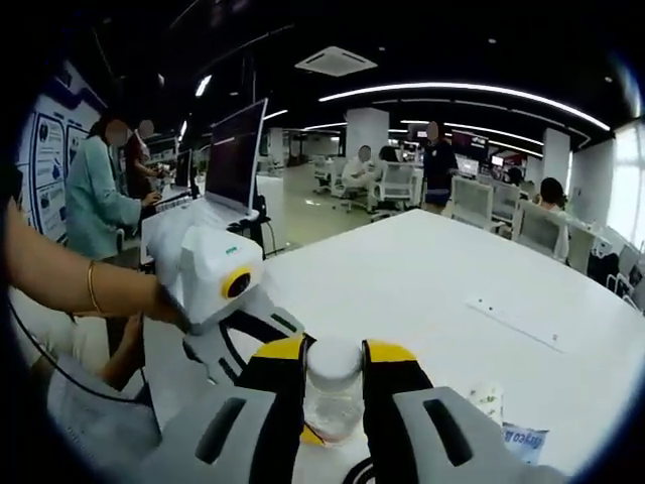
What is the true 3D distance from the spot at (201, 385) to the spot at (310, 186)? 183.6 in
What is the true 3D distance from the spot at (291, 345) to the spot at (221, 238)? 3.3 in
What is the true 3D distance from the spot at (342, 161) to the spot at (274, 242)? 101.5 in
Please verify whether the lens is less than 200 in from the spot at (342, 161). Yes
Depth to the spot at (401, 252), please. 23.6 in
Which is closer to the camera if you compare the spot at (201, 385) and the spot at (274, 242)? The spot at (201, 385)
The spot at (221, 238) closer than the spot at (310, 186)? Yes
